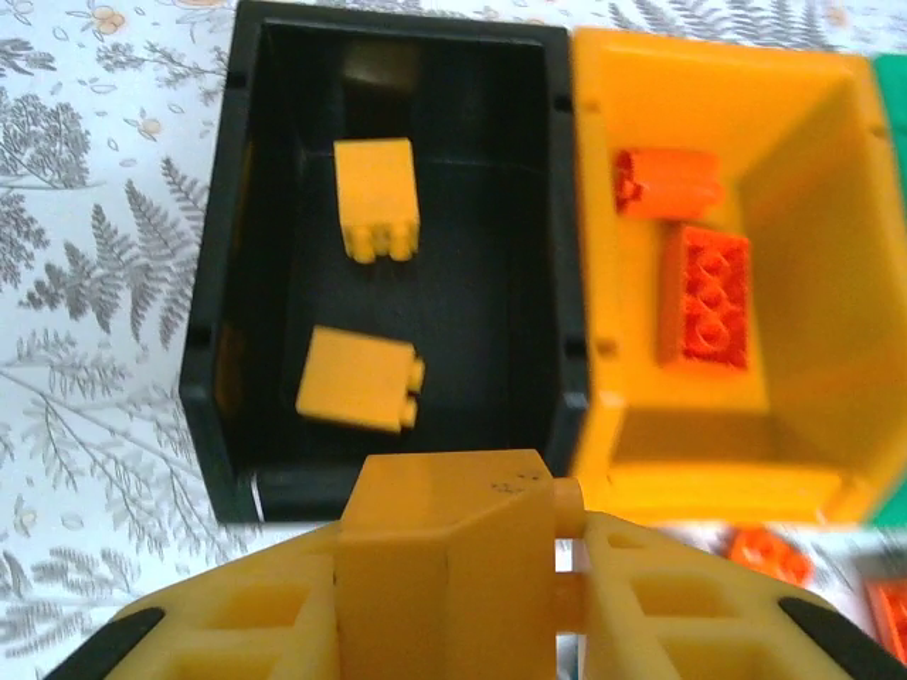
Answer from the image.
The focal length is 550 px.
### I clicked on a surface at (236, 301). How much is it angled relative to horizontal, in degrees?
Approx. 88°

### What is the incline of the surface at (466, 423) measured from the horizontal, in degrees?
Approx. 1°

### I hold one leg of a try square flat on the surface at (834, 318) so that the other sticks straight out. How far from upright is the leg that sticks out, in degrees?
Approx. 90°

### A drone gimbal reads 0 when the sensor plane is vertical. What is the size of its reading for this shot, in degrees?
Approx. 74°

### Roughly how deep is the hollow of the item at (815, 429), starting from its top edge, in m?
Approx. 0.075 metres

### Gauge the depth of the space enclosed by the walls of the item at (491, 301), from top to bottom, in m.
Approx. 0.076 metres

